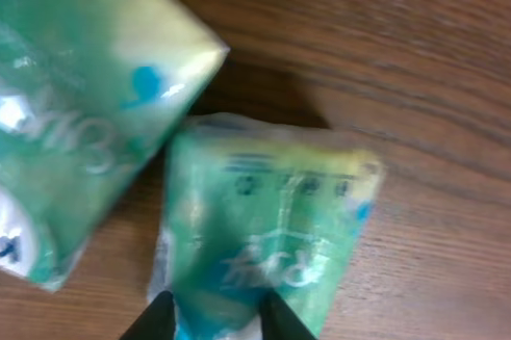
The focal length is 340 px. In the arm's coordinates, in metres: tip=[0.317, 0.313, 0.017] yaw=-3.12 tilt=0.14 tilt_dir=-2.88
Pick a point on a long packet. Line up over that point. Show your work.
Long packet: pixel (45, 88)
Spot straight below the gripper: (215, 309)
Gap right in the image ≈ -0.034 m
Gap up in the image ≈ 0.061 m
Image right, in the arm's axes = (cos(yaw), sin(yaw)) = (cos(-3.12), sin(-3.12)) = (-1.000, -0.022)
Image up, in the arm's axes = (-sin(yaw), cos(yaw)) = (0.022, -1.000)
Move = gap right · image right + gap up · image up = -0.034 · (-1.000, -0.022) + 0.061 · (0.022, -1.000) = (0.035, -0.060) m
Goal = tip + move = (0.317, 0.313) + (0.035, -0.060) = (0.352, 0.253) m
Distance to move = √(0.035² + (-0.060)²) = 0.069 m
Lined up to begin with (within 0.02 m)? 0.069 ≥ 0.02, so no
